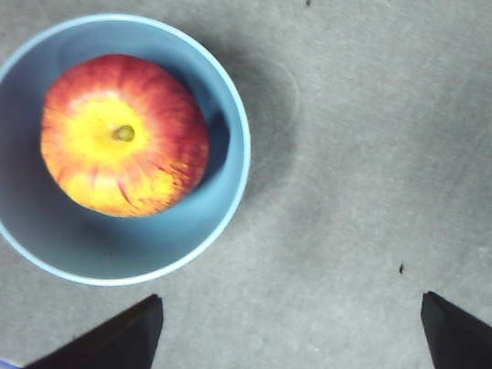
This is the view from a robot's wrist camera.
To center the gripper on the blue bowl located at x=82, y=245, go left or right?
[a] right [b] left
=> [b]
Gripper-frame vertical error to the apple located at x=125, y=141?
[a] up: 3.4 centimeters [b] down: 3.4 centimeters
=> [a]
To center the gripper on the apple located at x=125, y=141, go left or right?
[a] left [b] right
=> [a]
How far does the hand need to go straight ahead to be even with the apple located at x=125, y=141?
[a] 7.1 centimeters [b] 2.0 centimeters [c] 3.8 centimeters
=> [a]
